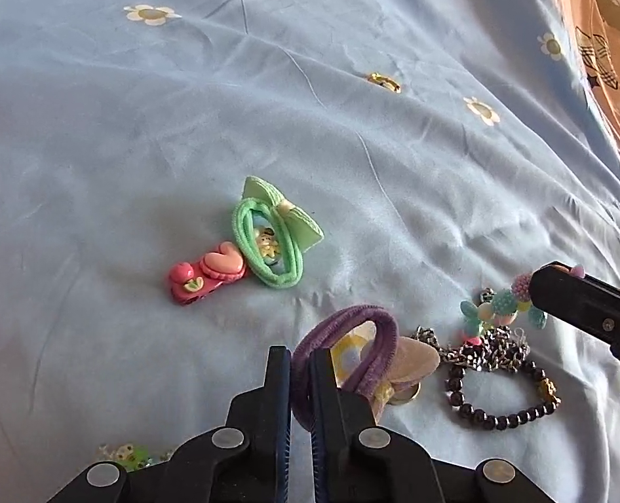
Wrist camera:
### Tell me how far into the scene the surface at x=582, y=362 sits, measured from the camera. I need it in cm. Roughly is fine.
Its depth is about 22 cm.

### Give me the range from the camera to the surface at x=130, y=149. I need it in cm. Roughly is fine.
The depth is 21 cm.

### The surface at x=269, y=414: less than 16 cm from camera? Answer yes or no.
Yes

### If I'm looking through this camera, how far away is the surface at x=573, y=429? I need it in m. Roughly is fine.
Roughly 0.18 m from the viewpoint.

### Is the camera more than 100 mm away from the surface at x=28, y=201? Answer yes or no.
Yes

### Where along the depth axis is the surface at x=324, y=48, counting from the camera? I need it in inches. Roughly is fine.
13 in from the camera.

